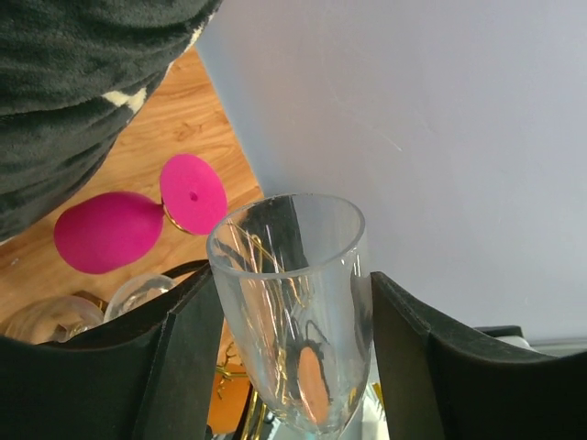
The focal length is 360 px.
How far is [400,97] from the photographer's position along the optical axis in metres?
0.72

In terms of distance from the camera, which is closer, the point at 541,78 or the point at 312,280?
the point at 312,280

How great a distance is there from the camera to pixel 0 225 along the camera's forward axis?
26.4 centimetres

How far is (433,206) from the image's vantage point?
2.602 feet

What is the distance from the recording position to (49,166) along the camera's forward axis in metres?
0.22

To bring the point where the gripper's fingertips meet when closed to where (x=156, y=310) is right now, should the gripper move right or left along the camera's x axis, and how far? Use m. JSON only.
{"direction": "left", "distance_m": 0.035}

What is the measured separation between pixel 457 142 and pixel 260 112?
0.44 metres

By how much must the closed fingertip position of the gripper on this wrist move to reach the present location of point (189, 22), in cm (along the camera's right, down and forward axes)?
(-5.5, -12.1, 3.2)

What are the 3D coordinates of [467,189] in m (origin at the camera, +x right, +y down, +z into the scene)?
(0.354, -0.072, 0.750)

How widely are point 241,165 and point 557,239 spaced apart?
0.69m

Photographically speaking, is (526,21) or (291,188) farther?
(291,188)

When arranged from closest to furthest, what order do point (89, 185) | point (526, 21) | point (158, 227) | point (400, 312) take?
point (400, 312) < point (158, 227) < point (89, 185) < point (526, 21)

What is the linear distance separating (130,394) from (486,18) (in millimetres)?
766

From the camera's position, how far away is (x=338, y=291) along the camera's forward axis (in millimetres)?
115

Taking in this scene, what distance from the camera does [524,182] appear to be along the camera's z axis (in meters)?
0.70

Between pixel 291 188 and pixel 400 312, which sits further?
pixel 291 188

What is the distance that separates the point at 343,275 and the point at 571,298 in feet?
2.89

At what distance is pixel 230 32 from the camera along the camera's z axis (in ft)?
2.62

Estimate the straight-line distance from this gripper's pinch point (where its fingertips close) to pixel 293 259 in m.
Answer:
0.01

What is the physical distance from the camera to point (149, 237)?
357 mm

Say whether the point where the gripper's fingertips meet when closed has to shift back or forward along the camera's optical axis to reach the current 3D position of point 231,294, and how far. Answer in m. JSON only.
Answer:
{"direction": "back", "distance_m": 0.033}

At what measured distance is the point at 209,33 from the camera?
32.14 inches

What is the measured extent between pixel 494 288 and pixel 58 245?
84.4 centimetres

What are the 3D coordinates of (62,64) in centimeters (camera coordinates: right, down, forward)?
(-9.6, -6.5, 14.4)

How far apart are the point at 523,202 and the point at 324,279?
75.8cm

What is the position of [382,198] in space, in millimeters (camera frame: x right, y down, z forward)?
(194, -58, 831)

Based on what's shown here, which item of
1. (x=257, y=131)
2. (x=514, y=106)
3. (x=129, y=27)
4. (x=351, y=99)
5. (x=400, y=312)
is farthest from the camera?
(x=257, y=131)
